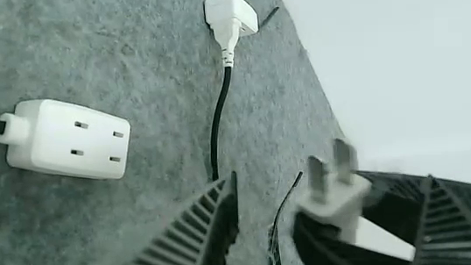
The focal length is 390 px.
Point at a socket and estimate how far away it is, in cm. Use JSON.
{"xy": [66, 138], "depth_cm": 16.4}
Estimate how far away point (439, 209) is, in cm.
10.4
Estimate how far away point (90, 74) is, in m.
0.203
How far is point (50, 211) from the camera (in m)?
0.173
